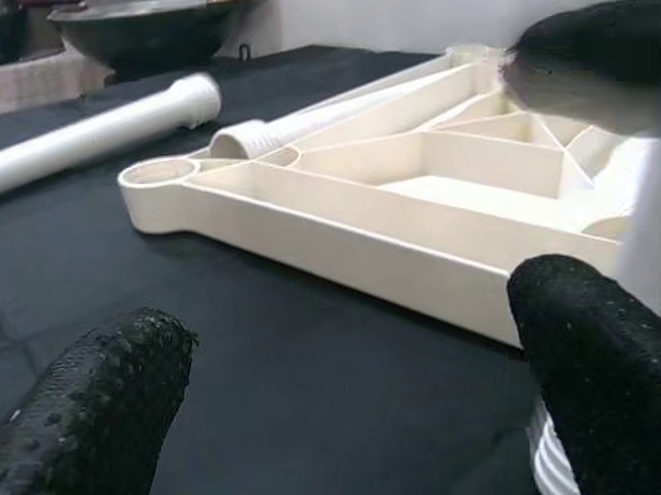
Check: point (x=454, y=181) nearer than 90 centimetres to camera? yep
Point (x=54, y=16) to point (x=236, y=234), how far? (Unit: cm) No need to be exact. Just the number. 83
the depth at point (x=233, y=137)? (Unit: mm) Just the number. 386
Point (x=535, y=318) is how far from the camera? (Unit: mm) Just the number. 92
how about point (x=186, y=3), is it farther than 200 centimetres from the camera nope
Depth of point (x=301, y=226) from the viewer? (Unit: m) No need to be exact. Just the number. 0.30
